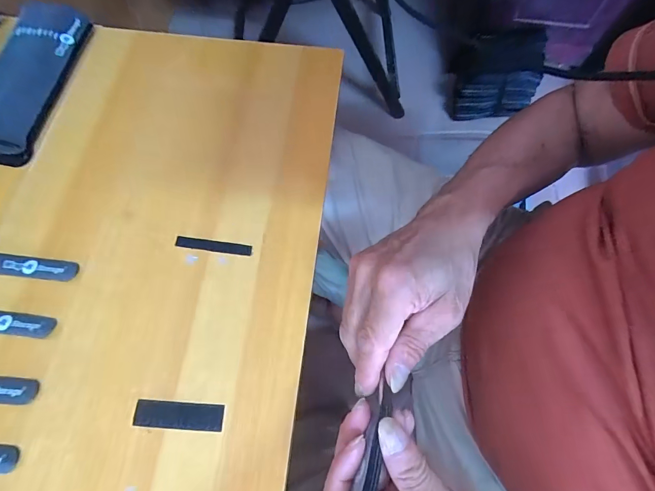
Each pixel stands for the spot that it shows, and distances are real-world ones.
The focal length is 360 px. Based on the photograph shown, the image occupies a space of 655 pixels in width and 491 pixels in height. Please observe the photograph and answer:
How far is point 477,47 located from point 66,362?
3.801 ft

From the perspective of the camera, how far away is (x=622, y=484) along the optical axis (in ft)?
0.65

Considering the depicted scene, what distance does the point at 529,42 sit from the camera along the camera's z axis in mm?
986

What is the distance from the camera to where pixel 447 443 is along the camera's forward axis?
0.34 metres

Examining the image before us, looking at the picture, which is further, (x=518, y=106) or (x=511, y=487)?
(x=518, y=106)

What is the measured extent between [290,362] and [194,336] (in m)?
0.09

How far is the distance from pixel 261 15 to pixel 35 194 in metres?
1.09

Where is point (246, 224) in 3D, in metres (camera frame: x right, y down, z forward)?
(-0.078, -0.019, 0.347)

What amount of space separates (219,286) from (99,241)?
12.6cm

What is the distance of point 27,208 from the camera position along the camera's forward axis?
1.183ft

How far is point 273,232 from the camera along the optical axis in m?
0.34

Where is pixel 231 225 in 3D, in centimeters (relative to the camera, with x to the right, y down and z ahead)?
(-9.3, -1.9, 35.0)

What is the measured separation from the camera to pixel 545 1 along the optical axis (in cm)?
90.2

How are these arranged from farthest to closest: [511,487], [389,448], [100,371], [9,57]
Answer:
[9,57], [100,371], [511,487], [389,448]

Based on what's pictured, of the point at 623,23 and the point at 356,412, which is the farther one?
the point at 623,23

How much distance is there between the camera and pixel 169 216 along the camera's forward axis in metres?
0.35

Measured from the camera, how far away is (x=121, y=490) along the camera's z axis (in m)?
0.27

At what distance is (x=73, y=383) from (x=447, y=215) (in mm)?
325

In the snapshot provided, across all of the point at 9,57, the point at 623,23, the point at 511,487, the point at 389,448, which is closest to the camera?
the point at 389,448

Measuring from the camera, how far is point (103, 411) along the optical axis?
0.29 metres

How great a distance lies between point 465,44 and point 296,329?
3.400ft

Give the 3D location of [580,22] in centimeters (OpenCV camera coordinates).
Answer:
(66.8, -58.8, 92.8)

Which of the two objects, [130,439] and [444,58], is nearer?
[130,439]
